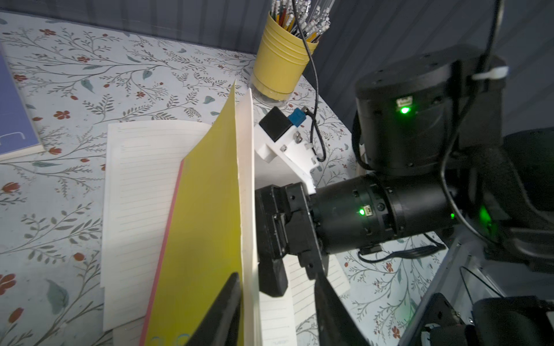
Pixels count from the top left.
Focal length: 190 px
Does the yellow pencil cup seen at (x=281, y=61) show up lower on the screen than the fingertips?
No
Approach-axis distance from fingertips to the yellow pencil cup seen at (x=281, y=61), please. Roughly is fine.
0.39 meters
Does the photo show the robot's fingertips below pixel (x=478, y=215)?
Yes
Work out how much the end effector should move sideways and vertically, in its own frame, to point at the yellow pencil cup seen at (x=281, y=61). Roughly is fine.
Right 0.01 meters; up 0.10 meters
